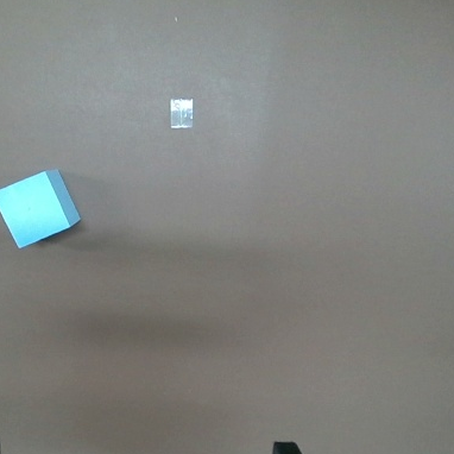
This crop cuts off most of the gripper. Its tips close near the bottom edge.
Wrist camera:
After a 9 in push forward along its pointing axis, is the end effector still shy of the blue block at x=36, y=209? yes
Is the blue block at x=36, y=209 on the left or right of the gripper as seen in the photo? Confirmed: left.
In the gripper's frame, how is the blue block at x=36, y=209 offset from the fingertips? It's 4.9 in left, 4.0 in up and 12.3 in forward.
